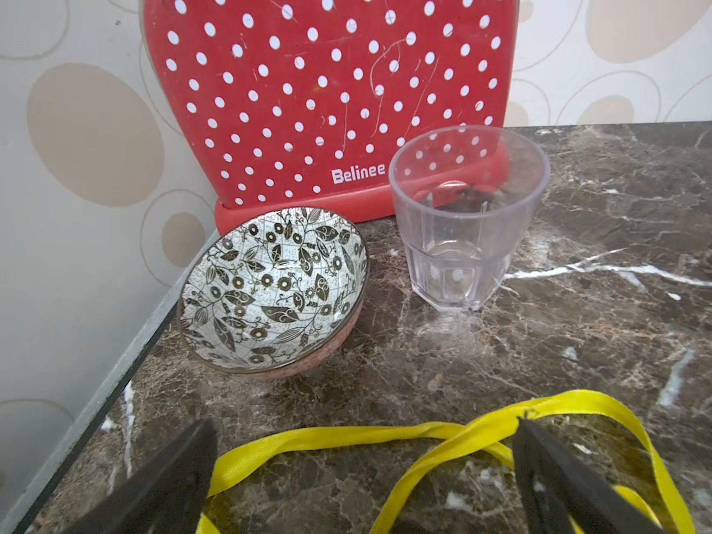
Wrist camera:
Q1. I'm checking: the point at <436, 321> further than 40 cm from the camera?
A1. Nope.

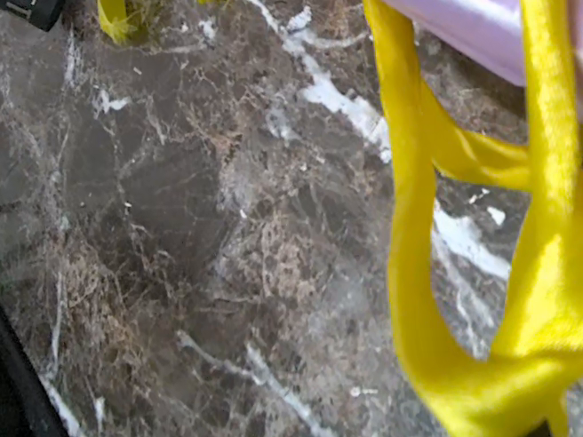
Q2. I'm checking: the point at <123, 242> further than 70 cm from the camera?
A2. Nope.

